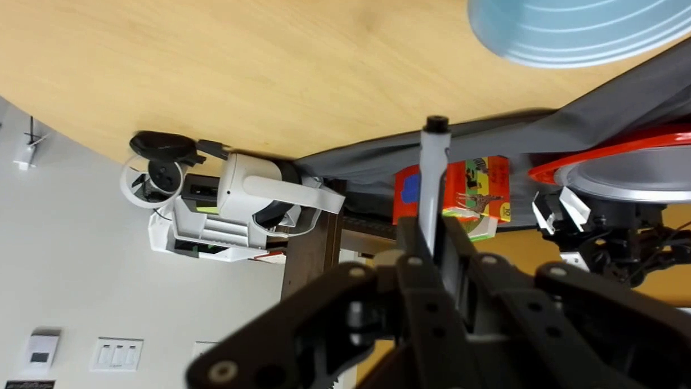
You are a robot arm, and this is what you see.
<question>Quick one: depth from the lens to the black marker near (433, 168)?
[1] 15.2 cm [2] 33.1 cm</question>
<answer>1</answer>
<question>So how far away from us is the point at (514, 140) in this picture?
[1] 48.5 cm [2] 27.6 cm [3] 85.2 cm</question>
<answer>1</answer>
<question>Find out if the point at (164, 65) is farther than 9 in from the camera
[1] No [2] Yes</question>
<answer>2</answer>
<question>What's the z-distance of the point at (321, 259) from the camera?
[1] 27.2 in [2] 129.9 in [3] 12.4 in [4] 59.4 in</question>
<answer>1</answer>
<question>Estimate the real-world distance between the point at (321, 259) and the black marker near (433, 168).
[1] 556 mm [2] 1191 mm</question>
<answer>1</answer>
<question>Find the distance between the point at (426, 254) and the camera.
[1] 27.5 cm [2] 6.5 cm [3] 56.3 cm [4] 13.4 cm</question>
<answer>4</answer>
